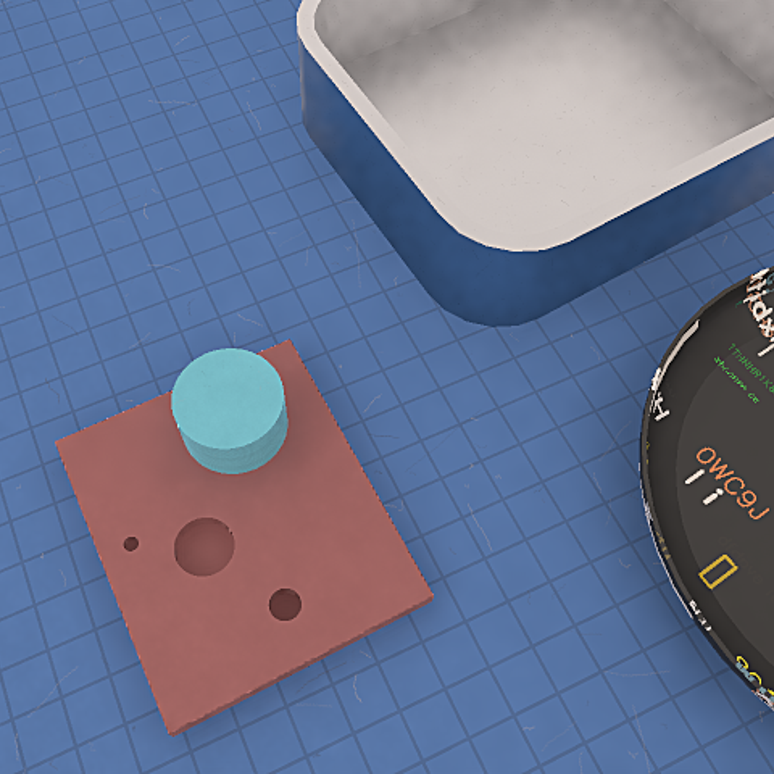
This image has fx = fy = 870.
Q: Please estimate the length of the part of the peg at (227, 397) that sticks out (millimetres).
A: Approximately 28 millimeters
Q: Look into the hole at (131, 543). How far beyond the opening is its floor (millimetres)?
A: Approximately 4 millimeters
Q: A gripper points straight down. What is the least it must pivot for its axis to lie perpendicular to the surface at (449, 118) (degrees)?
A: Approximately 0°
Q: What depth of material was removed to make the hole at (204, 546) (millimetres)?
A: Approximately 8 millimeters
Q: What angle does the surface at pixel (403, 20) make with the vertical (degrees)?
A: Approximately 0°
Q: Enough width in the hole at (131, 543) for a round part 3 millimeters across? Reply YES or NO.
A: YES
